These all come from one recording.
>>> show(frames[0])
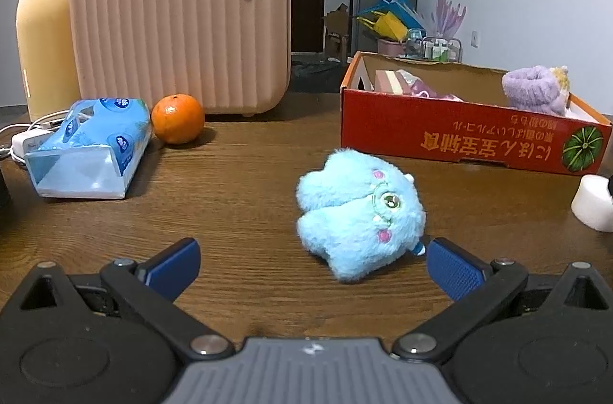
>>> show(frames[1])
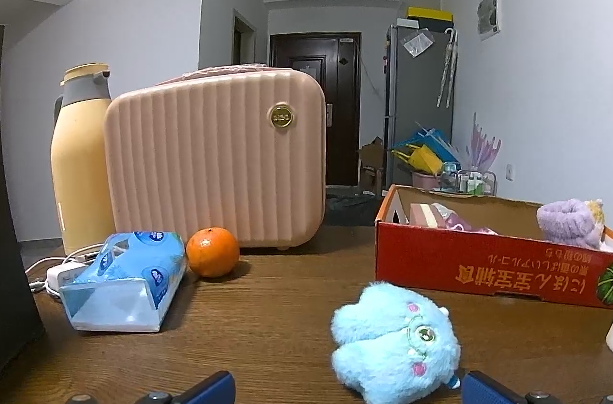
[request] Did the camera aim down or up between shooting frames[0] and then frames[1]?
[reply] up
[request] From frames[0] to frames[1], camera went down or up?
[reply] up
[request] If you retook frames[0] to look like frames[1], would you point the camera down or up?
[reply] up
